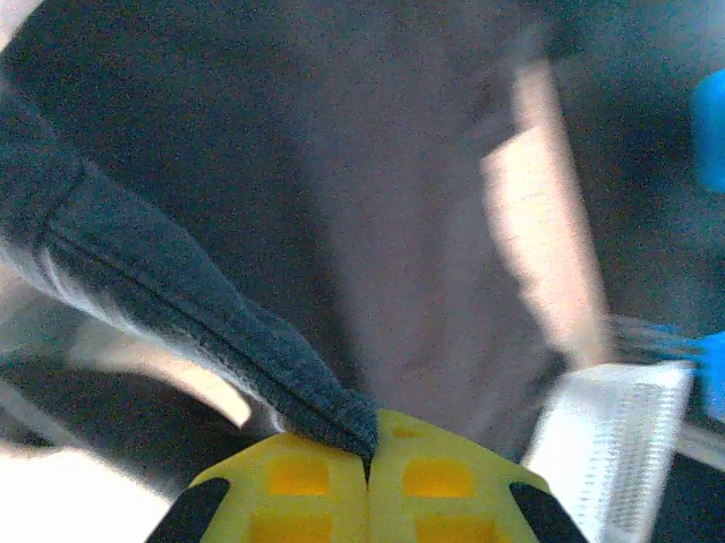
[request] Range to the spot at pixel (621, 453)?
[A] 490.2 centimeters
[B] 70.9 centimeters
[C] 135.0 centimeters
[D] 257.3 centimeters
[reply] B
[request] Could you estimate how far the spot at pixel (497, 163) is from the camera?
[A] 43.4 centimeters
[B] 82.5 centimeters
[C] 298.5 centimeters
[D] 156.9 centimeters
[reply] A
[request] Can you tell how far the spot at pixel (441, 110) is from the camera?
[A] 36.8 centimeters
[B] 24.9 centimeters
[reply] A
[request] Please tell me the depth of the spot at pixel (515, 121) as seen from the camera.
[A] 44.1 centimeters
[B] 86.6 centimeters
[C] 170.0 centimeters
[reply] A
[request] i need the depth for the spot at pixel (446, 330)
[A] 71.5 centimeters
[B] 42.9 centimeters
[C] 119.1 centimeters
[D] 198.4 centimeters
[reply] B
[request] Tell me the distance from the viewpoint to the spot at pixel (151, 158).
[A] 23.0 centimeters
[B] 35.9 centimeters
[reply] A
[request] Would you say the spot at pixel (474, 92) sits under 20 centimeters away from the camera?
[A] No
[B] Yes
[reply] A
